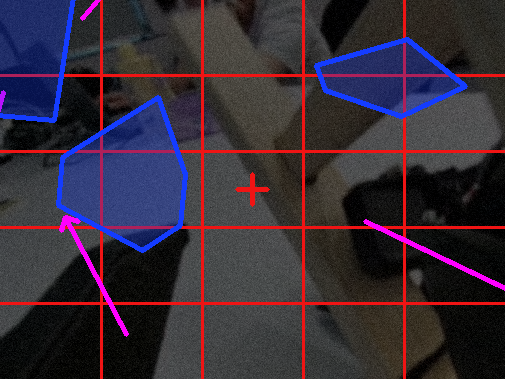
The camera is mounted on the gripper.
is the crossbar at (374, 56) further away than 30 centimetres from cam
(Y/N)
N
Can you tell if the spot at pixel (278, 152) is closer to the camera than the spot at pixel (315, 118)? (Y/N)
N
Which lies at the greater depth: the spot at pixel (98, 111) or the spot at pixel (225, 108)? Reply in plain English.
the spot at pixel (98, 111)
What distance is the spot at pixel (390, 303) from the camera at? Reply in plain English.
About 14.8 centimetres from the camera.
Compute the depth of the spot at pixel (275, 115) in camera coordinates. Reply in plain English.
Its depth is about 17.6 centimetres.
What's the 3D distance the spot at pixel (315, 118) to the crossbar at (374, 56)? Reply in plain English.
It comes to 3.7 centimetres.
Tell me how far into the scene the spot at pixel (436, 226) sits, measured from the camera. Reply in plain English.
8.5 centimetres or so.
